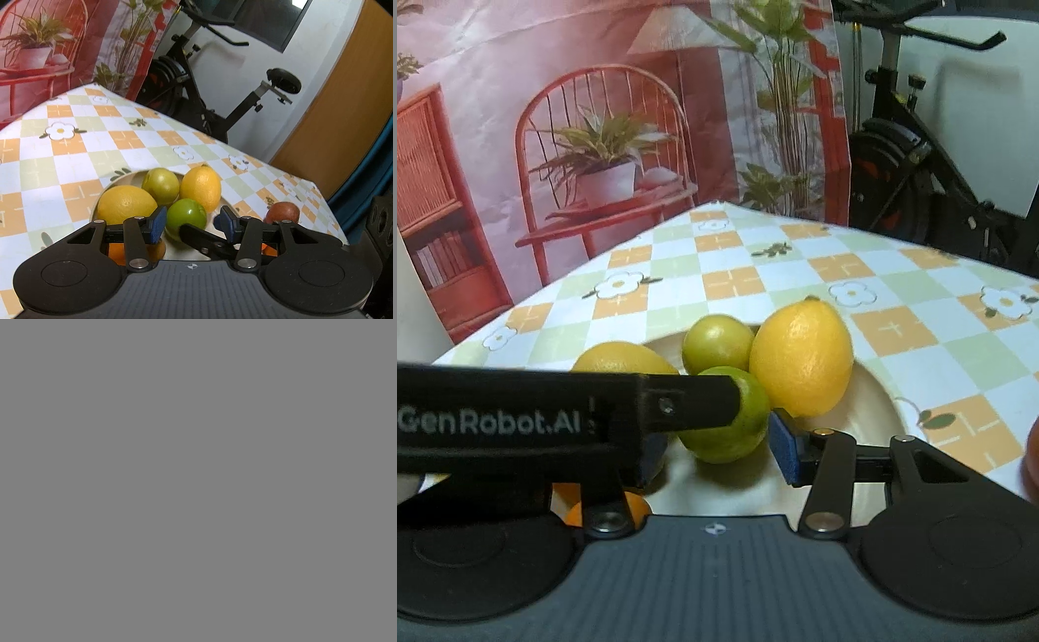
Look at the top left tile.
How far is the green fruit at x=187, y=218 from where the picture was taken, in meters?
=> 0.166 m.
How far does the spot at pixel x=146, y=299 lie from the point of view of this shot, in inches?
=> 1.6 in.
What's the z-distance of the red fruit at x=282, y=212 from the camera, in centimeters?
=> 27.3 cm.
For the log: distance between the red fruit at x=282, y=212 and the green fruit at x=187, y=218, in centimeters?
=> 19.0 cm.
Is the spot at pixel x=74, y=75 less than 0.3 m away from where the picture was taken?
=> Nope.
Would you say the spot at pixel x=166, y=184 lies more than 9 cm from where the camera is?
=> Yep.
